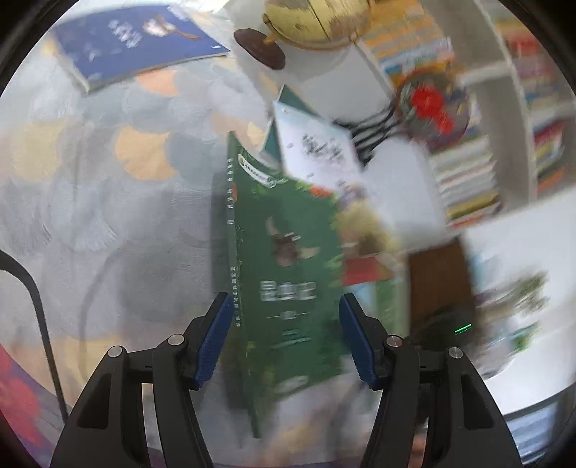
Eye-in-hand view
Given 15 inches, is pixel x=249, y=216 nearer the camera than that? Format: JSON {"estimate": true}
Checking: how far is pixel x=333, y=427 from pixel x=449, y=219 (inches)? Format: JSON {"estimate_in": 28.0}
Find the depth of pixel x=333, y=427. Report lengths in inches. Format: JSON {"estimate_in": 7.4}
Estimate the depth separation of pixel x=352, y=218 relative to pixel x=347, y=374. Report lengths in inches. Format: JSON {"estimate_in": 2.2}
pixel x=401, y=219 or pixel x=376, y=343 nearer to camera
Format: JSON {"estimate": "pixel x=376, y=343"}
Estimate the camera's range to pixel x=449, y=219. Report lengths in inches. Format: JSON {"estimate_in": 23.7}
